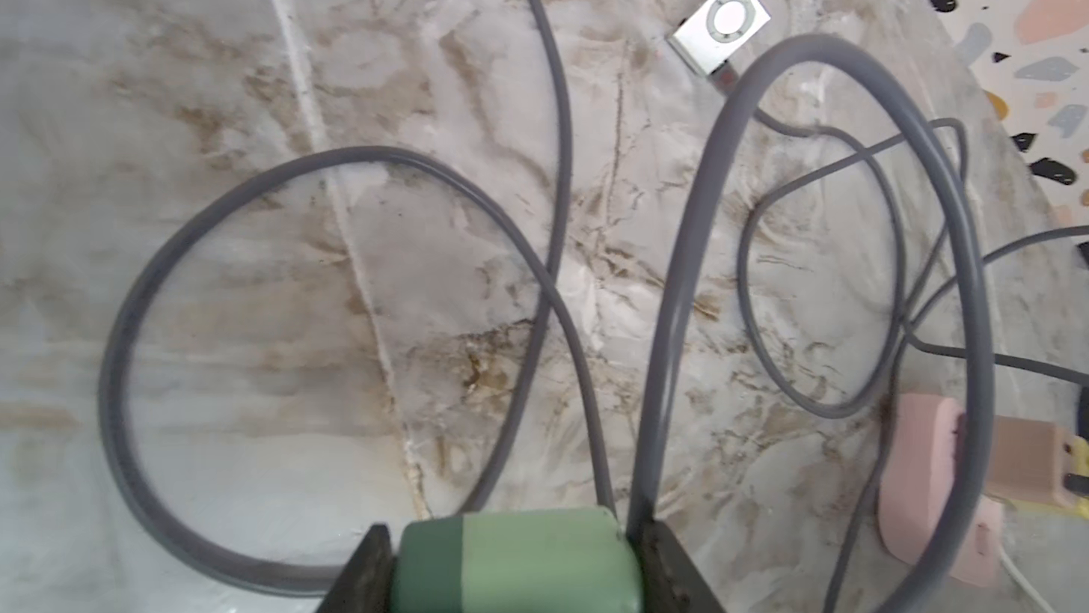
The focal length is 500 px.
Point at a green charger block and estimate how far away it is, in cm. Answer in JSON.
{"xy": [517, 597], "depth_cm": 7.3}
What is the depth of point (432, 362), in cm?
18.1
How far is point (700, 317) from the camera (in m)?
0.251
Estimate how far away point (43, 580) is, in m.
0.125
